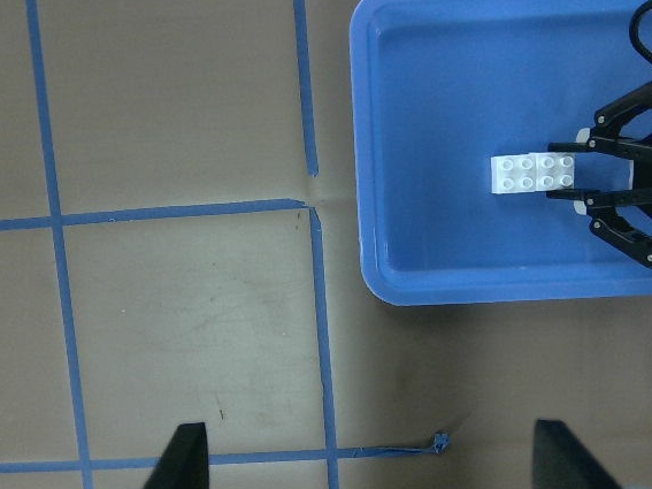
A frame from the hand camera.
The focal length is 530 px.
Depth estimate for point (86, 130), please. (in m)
0.487 meters
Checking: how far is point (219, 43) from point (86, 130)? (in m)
0.145 meters
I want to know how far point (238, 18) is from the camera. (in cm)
46.9 centimeters
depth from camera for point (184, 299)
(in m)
0.501 meters
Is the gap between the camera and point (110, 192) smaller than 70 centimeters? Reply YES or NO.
YES
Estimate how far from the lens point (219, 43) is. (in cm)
47.2 centimeters
